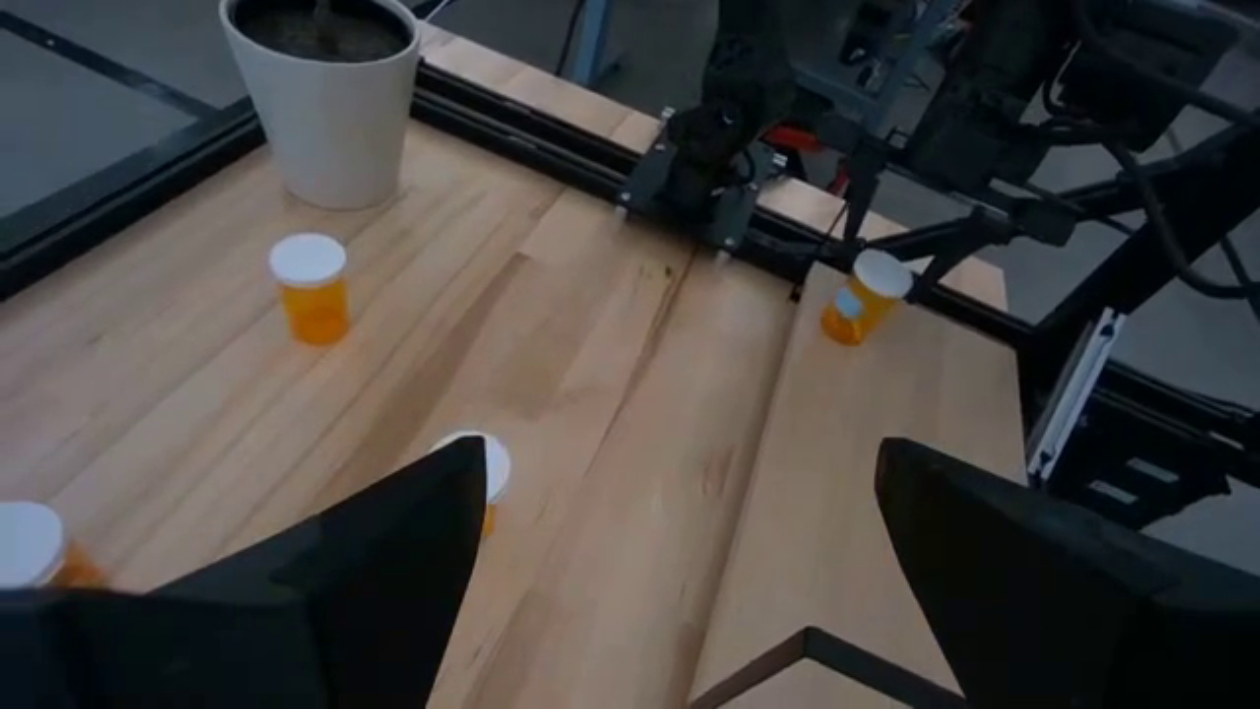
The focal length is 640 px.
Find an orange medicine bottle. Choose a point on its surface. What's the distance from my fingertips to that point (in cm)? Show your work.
Where the fingertips would meet: at (693, 471), depth ≈ 11.0 cm
Orange medicine bottle: at (877, 286), depth ≈ 48.6 cm
Forward = object depth - fingertip depth = 48.6 - 11.0 = 37.6 cm
Right of the fingertips ≈ 17.5 cm
Down from the fingertips ≈ -7.5 cm
Straight-line distance = √(forward² + right² + down²) = √(37.6² + 17.5² + (-7.5)²) = 42.1 cm
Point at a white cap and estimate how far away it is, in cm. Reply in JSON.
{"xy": [308, 255], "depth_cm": 41.5}
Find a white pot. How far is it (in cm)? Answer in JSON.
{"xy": [329, 105], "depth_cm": 45.4}
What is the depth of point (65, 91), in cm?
182.2
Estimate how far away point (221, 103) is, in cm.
195.1
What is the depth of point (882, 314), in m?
0.499
